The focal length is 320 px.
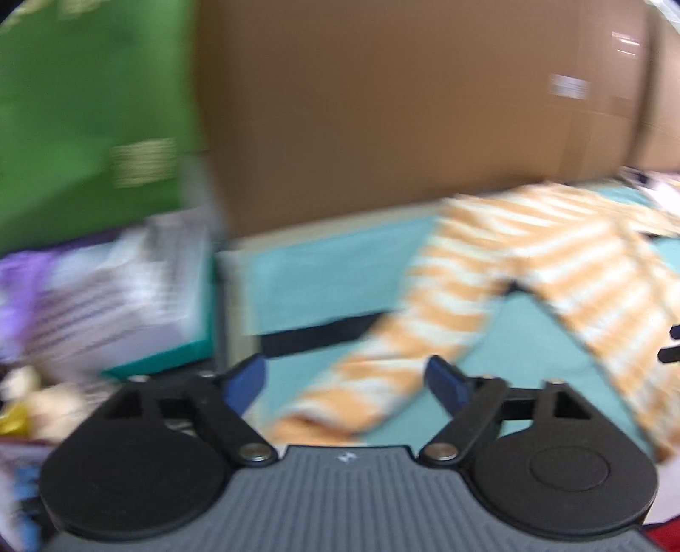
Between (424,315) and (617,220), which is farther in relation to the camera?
(617,220)

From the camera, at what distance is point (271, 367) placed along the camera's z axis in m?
0.299

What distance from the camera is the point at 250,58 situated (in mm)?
267

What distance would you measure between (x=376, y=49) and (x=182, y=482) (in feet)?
1.317

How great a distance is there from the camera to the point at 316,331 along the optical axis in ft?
1.075

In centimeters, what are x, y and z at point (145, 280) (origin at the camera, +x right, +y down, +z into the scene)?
(-20.5, -0.1, 27.4)

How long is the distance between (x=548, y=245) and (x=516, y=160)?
0.169 metres

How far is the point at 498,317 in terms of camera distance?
12.48 inches

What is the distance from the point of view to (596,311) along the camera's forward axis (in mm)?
305

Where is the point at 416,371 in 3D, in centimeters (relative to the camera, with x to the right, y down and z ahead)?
(6.0, 8.0, 27.2)

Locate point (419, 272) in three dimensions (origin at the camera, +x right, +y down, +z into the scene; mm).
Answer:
(84, -11, 371)

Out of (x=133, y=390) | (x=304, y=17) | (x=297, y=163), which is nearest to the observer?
(x=133, y=390)

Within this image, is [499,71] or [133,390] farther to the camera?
[499,71]

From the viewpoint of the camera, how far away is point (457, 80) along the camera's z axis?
0.342m

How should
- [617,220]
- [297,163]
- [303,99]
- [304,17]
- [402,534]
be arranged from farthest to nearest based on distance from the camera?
[617,220] → [297,163] → [303,99] → [304,17] → [402,534]

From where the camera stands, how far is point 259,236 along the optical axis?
0.450 metres

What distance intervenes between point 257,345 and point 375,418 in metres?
0.147

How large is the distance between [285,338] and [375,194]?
0.247m

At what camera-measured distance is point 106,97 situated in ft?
0.585

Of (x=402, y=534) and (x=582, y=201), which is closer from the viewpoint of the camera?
(x=402, y=534)

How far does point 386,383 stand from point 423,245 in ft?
0.703

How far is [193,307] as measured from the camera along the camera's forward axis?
0.325 metres

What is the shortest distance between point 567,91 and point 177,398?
2.084 ft
